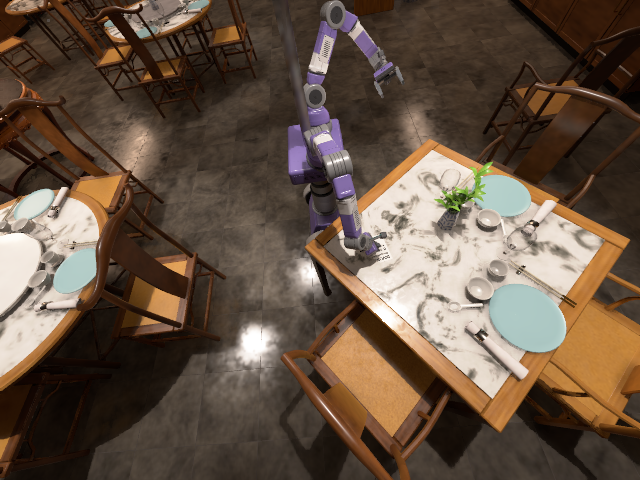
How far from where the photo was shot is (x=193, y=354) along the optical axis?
1818mm

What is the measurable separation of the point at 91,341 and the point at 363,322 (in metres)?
2.103

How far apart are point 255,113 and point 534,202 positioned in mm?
2939

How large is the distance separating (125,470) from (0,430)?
0.663 metres

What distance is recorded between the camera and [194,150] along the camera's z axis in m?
2.911

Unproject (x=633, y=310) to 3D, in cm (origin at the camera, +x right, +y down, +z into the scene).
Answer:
(196.9, 44.3, 160.6)

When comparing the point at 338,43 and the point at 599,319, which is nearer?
the point at 599,319

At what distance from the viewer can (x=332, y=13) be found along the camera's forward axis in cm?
110.1

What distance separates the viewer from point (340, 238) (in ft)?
4.147

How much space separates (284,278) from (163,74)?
2.832m

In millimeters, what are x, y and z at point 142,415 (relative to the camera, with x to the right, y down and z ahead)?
(-1160, 1147, 1671)

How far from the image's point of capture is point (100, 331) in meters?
1.992

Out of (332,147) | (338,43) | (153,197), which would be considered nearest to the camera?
(332,147)

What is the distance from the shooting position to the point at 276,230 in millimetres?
2240

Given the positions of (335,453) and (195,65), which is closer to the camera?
(335,453)

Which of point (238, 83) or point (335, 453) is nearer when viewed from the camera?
point (335, 453)

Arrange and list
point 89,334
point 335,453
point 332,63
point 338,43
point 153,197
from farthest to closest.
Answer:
point 338,43
point 332,63
point 153,197
point 89,334
point 335,453

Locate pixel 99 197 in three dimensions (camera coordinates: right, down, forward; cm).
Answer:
(-178.8, -34.5, 207.4)

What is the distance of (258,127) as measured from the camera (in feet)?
9.727

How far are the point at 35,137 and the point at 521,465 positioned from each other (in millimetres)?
5941

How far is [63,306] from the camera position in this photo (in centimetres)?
124.2

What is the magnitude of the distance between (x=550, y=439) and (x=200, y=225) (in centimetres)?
281.8

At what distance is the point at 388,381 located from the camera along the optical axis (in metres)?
1.206
